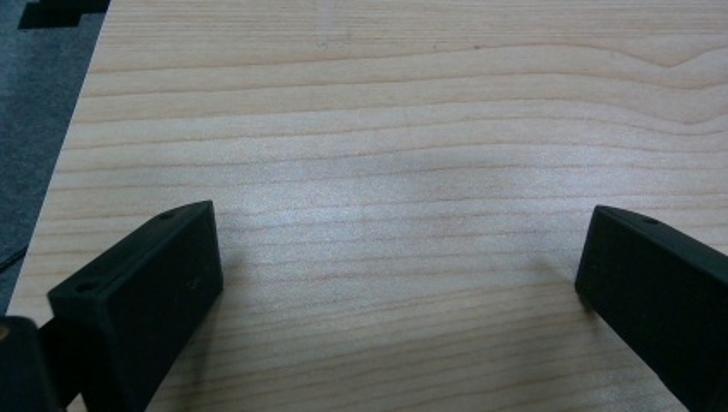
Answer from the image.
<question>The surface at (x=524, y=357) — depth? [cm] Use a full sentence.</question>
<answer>The camera is separated from the surface at (x=524, y=357) by 9.2 cm.</answer>
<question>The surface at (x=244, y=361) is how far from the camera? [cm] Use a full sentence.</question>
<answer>Measured from the camera, the surface at (x=244, y=361) is 9.3 cm away.</answer>
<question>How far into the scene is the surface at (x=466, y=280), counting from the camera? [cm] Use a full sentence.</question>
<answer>In camera coordinates, the surface at (x=466, y=280) has a depth of 10.1 cm.</answer>
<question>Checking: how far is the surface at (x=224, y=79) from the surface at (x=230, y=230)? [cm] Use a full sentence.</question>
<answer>A straight line from the surface at (x=224, y=79) to the surface at (x=230, y=230) would be 5.8 cm long.</answer>
